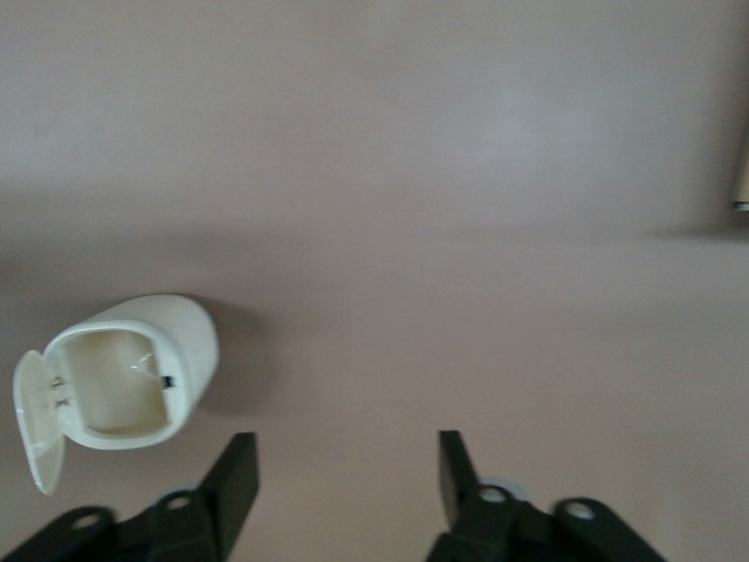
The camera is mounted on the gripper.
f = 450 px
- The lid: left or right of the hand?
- left
